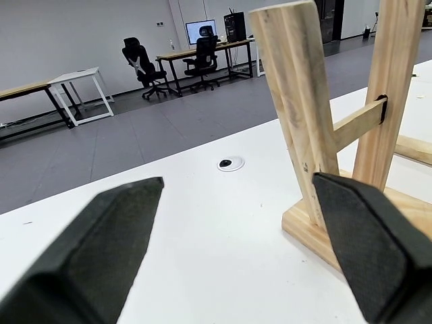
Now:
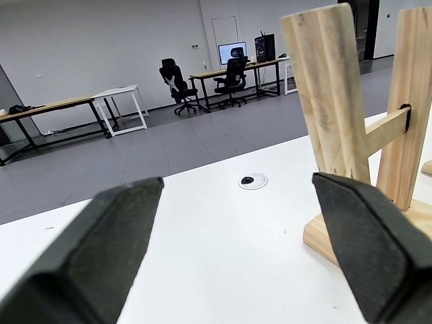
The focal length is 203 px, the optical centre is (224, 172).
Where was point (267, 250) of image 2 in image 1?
[248, 227]
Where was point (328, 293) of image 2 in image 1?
[303, 258]
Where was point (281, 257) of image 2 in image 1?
[261, 231]
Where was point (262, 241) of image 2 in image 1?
[243, 219]
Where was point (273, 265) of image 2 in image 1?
[254, 239]
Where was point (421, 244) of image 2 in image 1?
on the gripper
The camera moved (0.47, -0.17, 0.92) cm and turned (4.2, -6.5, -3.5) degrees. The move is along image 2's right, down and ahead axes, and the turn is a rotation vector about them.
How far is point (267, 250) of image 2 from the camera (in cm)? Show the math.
Same point in image 1: (248, 227)
Lens distortion: small
Without the rotation = (248, 227) rotated by (-4.2, 6.5, 3.5) degrees = (269, 247)
Disparity in y = 247 - 250 = -3 px, too small to triangulate
Depth ≈ 28.6 cm
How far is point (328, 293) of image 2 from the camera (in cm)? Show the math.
Same point in image 1: (303, 258)
Lens distortion: small
Without the rotation = (303, 258) rotated by (-4.2, 6.5, 3.5) degrees = (328, 287)
Disparity in y = 287 - 293 = -6 px, too small to triangulate
Depth ≈ 22.7 cm
